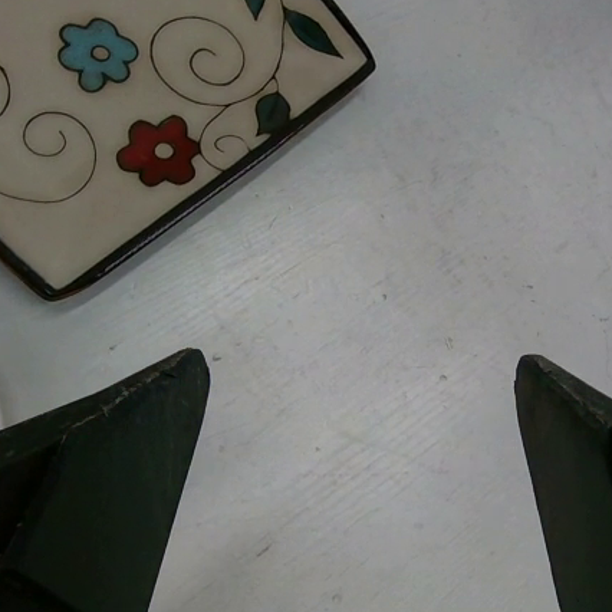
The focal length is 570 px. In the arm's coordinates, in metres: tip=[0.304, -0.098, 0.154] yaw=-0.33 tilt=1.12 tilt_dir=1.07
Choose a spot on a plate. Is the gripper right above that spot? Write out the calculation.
Plate: at (91, 118)
Going straight down, the gripper lands at: (270, 391)
Error right in the picture ≈ -0.093 m
Error up in the picture ≈ 0.126 m
Picture right, in the arm's axes = (cos(yaw), sin(yaw)) = (cos(-0.33), sin(-0.33)) = (0.946, -0.324)
Picture up, in the arm's axes = (-sin(yaw), cos(yaw)) = (0.324, 0.946)
Move = error right × picture right + error up × picture up = -0.093 × (0.946, -0.324) + 0.126 × (0.324, 0.946) = (-0.047, 0.149) m
Target = tip + move = (0.304, -0.098) + (-0.047, 0.149) = (0.257, 0.051) m
Length of the move = √((-0.047)² + 0.149²) = 0.156 m
Lined up (within 0.02 m)? 0.156 ≥ 0.02, so no
